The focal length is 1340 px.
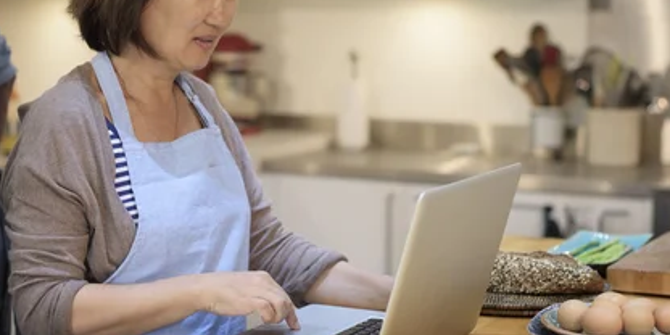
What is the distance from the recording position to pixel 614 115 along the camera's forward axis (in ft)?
13.5

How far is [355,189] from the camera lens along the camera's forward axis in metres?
4.05

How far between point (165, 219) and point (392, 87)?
2.56 m

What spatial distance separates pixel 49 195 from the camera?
198cm

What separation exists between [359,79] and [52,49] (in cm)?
112

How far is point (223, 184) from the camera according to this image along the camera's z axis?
221cm

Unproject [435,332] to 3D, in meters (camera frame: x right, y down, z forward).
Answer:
(0.14, 0.23, 1.86)

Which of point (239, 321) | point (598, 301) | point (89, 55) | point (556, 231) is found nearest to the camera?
point (598, 301)

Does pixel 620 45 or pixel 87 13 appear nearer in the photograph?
pixel 87 13

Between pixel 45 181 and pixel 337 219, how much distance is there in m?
2.17

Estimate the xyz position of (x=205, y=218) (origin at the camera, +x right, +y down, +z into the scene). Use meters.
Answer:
(-0.21, 0.08, 2.14)

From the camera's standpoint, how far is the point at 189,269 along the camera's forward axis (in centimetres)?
213

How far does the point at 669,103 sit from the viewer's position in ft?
13.7

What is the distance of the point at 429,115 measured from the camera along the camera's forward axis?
4526 millimetres

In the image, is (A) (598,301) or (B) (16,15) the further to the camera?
(B) (16,15)

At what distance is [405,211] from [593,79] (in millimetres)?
759

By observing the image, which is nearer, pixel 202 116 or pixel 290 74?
pixel 202 116

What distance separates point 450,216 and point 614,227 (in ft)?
6.90

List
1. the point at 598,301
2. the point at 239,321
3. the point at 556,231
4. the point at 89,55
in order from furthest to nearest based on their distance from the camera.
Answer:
the point at 89,55
the point at 556,231
the point at 239,321
the point at 598,301

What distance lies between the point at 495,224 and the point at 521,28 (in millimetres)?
2469

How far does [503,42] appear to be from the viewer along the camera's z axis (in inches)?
171

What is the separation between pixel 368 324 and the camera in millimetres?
2031

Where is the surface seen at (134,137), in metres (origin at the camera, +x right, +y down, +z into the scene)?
(-0.31, -0.05, 2.10)
